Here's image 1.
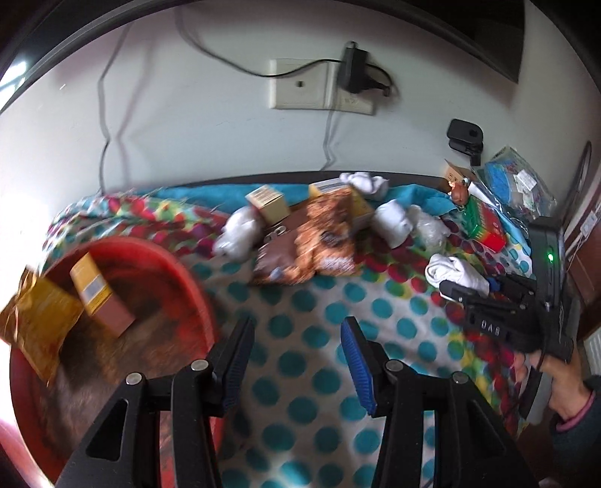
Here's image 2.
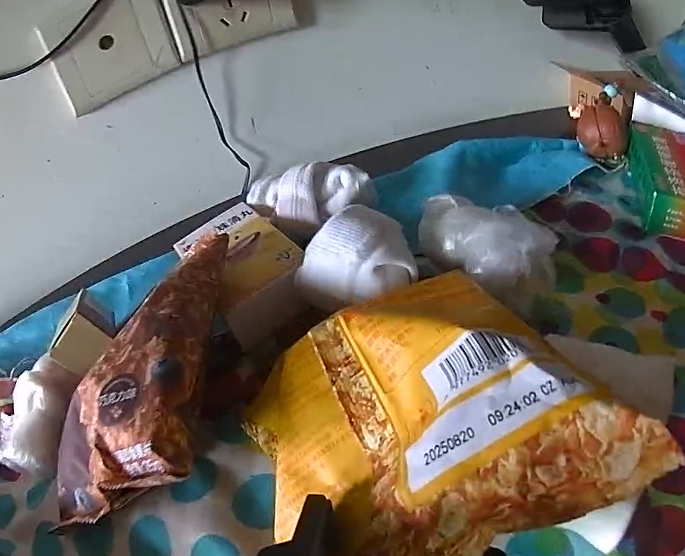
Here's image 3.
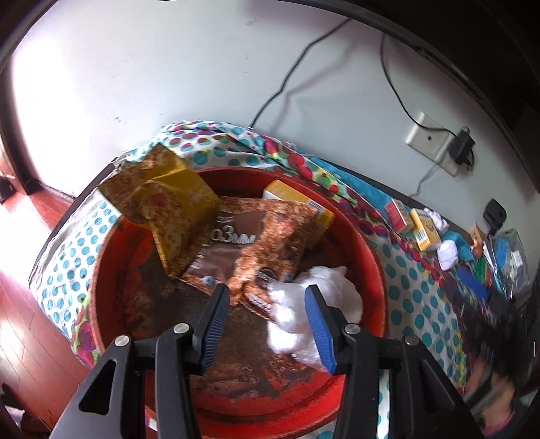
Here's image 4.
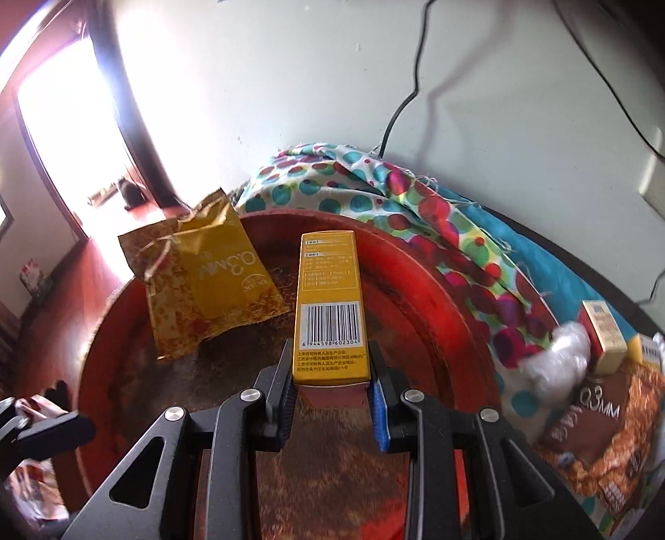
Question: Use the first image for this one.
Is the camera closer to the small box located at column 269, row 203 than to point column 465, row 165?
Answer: Yes

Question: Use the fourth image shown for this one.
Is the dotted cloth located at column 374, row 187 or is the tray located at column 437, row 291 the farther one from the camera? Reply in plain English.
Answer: The dotted cloth is further away.

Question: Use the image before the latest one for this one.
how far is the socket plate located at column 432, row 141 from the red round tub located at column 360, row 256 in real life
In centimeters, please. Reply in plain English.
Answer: 32.8 cm

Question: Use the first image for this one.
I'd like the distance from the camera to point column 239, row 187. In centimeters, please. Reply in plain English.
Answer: I'd estimate 32.8 cm.

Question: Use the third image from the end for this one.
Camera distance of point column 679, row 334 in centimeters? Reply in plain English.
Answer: Maybe 16.8 cm.

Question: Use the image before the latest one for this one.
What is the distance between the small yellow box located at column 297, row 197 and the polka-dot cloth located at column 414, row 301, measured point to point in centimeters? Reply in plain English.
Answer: 24.6 cm

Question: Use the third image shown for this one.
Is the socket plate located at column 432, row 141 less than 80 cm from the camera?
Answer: Yes

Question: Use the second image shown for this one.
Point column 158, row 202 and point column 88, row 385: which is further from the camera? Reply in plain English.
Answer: Looks like point column 158, row 202.

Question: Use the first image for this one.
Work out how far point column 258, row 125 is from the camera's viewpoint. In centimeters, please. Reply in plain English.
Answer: Depth: 32.1 cm.

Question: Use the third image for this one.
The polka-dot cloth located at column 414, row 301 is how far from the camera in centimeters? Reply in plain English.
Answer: About 25.0 cm from the camera.

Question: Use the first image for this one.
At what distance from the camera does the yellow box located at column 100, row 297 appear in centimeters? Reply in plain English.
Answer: 15.4 cm.

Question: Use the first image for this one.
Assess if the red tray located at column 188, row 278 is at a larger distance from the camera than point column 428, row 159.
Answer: No

